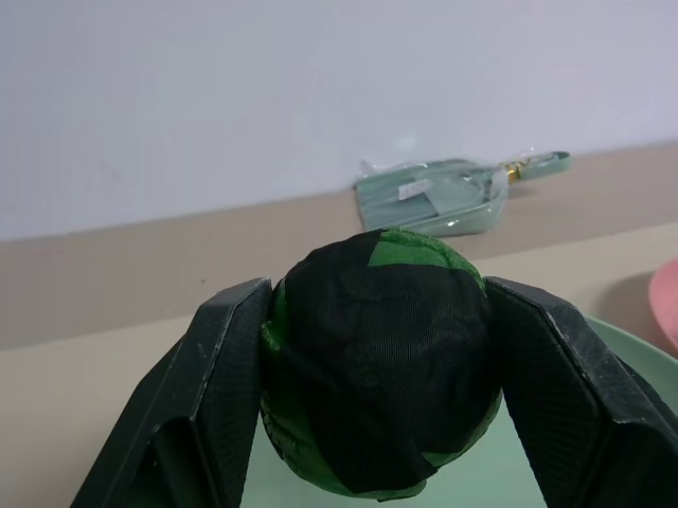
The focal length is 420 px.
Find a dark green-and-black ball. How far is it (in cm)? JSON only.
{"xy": [379, 380], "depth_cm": 7.4}
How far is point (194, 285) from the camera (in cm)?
32.0
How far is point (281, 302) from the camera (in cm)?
9.3
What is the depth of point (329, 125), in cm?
44.1
